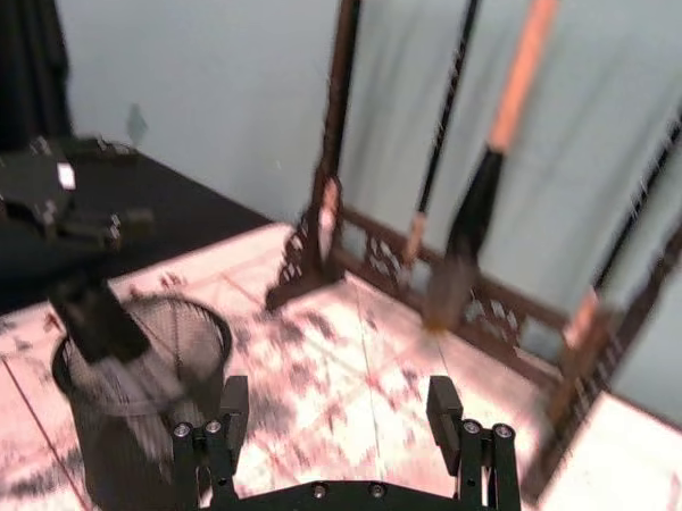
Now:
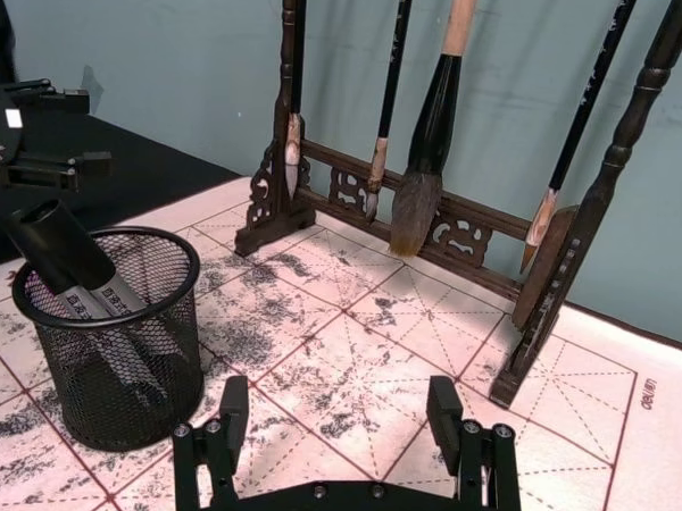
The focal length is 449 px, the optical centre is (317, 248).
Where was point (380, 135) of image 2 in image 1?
[418, 210]
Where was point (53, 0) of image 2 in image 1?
[111, 43]
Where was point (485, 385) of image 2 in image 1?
hidden
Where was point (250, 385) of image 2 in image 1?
[271, 458]
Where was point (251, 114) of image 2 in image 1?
[289, 164]
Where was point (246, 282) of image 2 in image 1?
[273, 341]
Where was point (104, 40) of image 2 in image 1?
[154, 82]
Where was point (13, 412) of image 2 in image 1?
[38, 470]
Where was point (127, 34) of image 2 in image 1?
[176, 79]
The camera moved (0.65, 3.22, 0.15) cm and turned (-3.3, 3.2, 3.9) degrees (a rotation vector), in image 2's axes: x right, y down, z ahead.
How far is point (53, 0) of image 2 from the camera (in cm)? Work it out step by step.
In image 1: (111, 43)
Lens distortion: small
Without the rotation = (111, 43) rotated by (3.3, -3.2, -3.9) degrees = (58, 21)
Disparity in y = 21 - 0 = 21 px
Pixels from centre = 21 - 248 = -227 px
Depth = (focal length × move down - pixels from centre × move ahead) / disparity = (449 × 3.22 - (-227) × 0.15) / 21 = (1445.78 - (-34.05)) / 21 = 1479.83 / 21 = 70.5 cm
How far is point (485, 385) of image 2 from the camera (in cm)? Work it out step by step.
In image 1: hidden, so can't triangulate
Depth by eye ≈ 30.7 cm
